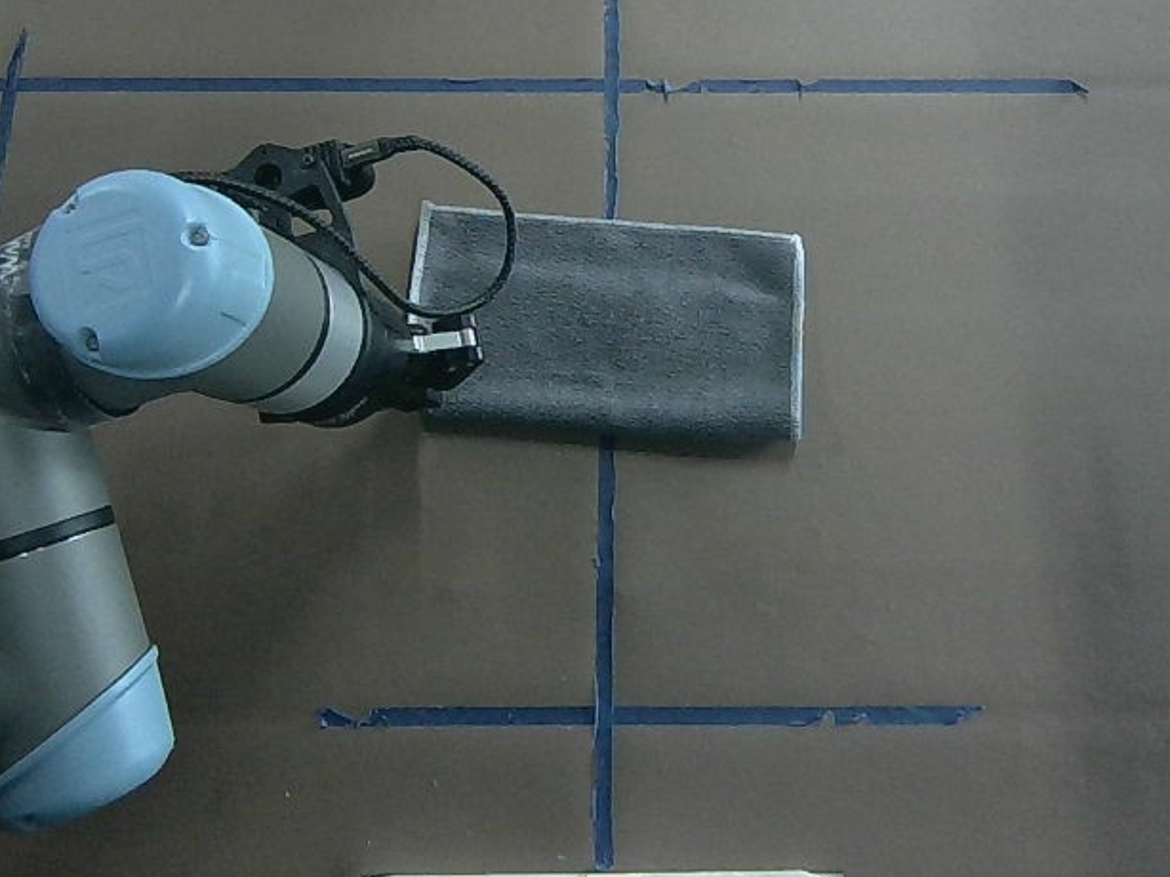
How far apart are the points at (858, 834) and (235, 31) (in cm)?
64.0
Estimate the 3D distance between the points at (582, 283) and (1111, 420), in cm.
33.8
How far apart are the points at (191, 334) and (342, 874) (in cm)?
39.0
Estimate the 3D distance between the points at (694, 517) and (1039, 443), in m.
0.217
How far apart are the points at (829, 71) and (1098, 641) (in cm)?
39.5
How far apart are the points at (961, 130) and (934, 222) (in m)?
0.071
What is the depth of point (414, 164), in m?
0.881
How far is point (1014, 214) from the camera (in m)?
0.865
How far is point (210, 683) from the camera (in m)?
0.760
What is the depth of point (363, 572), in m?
0.786
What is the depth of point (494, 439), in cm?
81.4
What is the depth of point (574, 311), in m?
0.831
